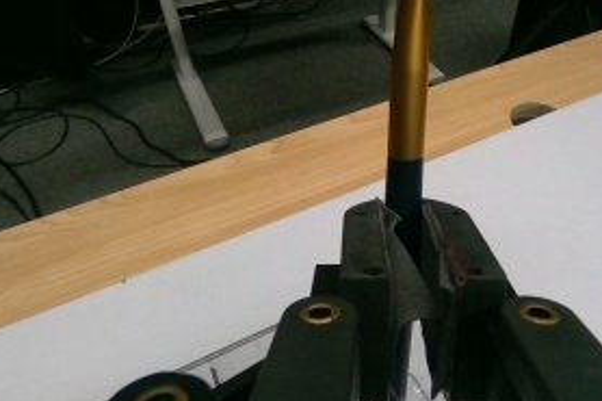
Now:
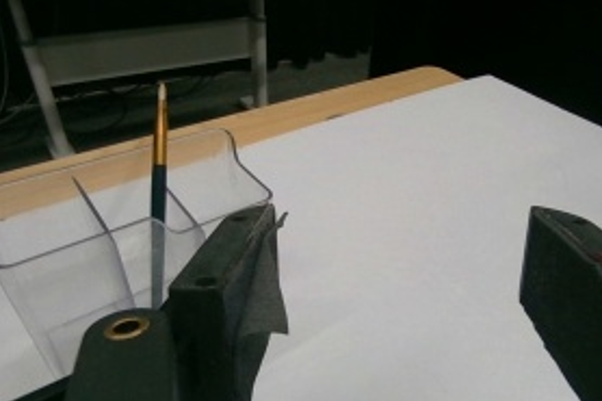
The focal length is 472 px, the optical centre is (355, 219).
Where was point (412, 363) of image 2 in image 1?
out of view
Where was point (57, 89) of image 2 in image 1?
[182, 10]
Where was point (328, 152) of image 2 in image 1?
[528, 183]
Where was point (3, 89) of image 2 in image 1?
[134, 9]
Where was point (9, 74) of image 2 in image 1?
out of view
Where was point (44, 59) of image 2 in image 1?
out of view
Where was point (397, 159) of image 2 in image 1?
out of view
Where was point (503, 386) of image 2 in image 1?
out of view
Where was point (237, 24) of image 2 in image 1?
out of view
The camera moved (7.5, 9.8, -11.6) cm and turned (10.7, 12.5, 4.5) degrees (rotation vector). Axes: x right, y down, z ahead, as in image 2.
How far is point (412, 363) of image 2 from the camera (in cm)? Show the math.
Same point in image 1: out of view, so can't triangulate
Depth ≈ 28.5 cm
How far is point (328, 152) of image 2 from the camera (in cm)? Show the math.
Same point in image 1: (528, 183)
Lens distortion: small
Without the rotation = (528, 183) rotated by (-10.7, -12.5, -4.5) degrees = (418, 262)
Disparity in y = 262 - 152 = 110 px
Pixels from centre = 262 - 219 = 43 px
Depth = (focal length · move down - pixels from centre · move ahead) / disparity = (472 · 9.8 - 43 · (-11.6)) / 110 = (4625.6 - (-498.8)) / 110 = 5124.4 / 110 = 46.6 cm
